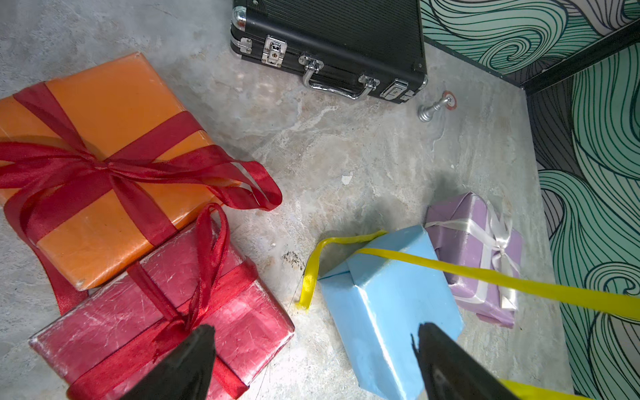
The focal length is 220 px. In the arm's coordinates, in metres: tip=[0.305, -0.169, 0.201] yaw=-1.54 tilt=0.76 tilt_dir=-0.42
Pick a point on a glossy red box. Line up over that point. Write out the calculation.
Glossy red box: pixel (242, 312)
Spot straight below the gripper: (264, 290)
Gap right in the image ≈ -0.018 m
Gap up in the image ≈ -0.016 m
Image right, in the arm's axes = (cos(yaw), sin(yaw)) = (cos(-1.54), sin(-1.54)) = (0.031, -1.000)
Image up, in the arm's axes = (-sin(yaw), cos(yaw)) = (1.000, 0.031)
Move = gap right × image right + gap up × image up = -0.018 × (0.031, -1.000) + (-0.016) × (1.000, 0.031) = (-0.017, 0.018) m
New position = tip + move = (0.305, -0.169) + (-0.017, 0.018) = (0.288, -0.151) m
Distance to move = √((-0.017)² + 0.018²) = 0.025 m
Lined up already (within 0.02 m)? 0.025 ≥ 0.02, so no
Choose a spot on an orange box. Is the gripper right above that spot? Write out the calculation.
Orange box: pixel (115, 90)
Spot straight below the gripper: (264, 290)
Gap right in the image ≈ -0.128 m
Gap up in the image ≈ 0.153 m
Image right, in the arm's axes = (cos(yaw), sin(yaw)) = (cos(-1.54), sin(-1.54)) = (0.031, -1.000)
Image up, in the arm's axes = (-sin(yaw), cos(yaw)) = (1.000, 0.031)
Move = gap right × image right + gap up × image up = -0.128 × (0.031, -1.000) + 0.153 × (1.000, 0.031) = (0.149, 0.133) m
New position = tip + move = (0.305, -0.169) + (0.149, 0.133) = (0.454, -0.036) m
Distance to move = √(0.149² + 0.133²) = 0.200 m
Lined up (within 0.02 m)? 0.200 ≥ 0.02, so no
